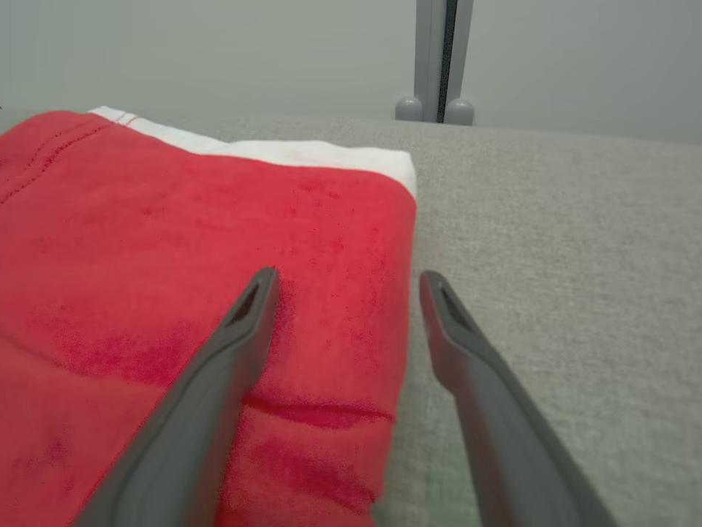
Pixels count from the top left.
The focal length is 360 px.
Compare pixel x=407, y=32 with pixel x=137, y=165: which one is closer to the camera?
Pixel x=137, y=165.
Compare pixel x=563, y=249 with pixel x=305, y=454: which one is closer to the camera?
Pixel x=305, y=454.
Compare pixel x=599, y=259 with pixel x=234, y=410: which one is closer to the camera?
Pixel x=234, y=410.
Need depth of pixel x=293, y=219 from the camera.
12.3 cm.
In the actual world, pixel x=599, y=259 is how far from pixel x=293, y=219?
12.3 cm.
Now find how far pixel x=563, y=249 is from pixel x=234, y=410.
14.0 cm.
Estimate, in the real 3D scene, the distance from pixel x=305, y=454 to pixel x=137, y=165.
12.4 cm.
